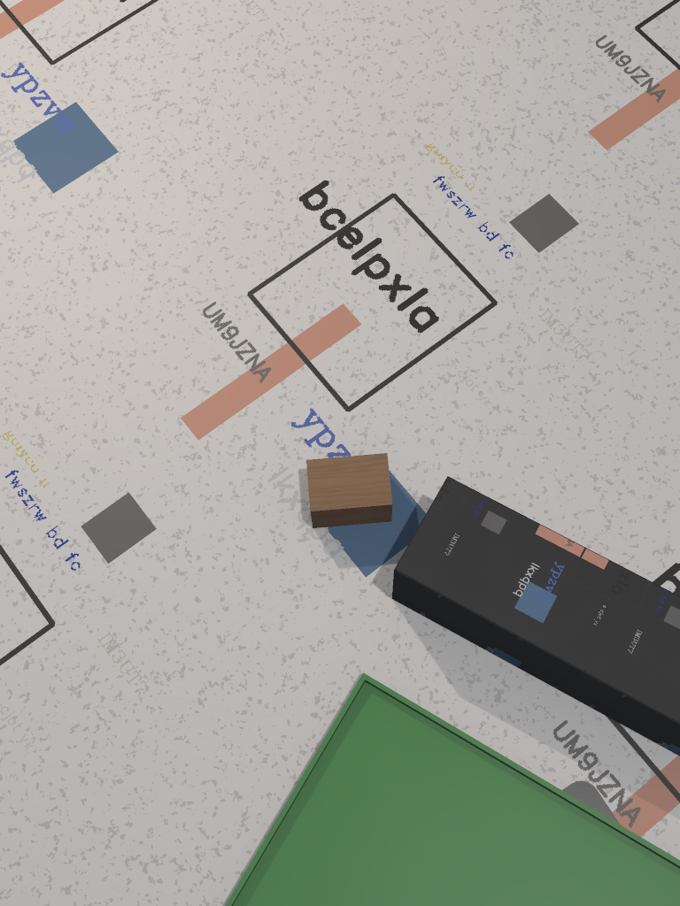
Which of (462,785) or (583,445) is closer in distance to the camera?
(462,785)

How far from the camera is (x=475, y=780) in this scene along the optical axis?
2.295ft

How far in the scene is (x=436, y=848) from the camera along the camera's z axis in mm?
687

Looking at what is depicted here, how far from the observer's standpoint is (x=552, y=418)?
0.784 metres

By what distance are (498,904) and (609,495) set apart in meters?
0.257

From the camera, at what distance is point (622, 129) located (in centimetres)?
86.2

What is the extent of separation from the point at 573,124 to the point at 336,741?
0.468 metres

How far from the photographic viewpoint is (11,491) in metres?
0.774

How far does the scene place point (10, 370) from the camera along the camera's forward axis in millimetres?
805

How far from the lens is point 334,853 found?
2.254 feet

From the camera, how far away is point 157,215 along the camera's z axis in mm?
846

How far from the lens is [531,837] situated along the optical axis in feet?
2.256

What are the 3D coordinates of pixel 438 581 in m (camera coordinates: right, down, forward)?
(0.056, 0.072, 0.676)

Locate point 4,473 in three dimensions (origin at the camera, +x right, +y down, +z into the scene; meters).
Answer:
(-0.217, 0.013, 0.779)

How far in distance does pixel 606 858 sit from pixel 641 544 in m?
0.190

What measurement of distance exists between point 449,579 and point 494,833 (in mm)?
150

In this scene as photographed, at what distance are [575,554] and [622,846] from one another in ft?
0.555

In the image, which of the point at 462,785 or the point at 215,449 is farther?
the point at 215,449

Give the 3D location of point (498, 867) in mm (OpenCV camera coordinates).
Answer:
(90, 236, 682)

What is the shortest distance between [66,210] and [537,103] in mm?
347
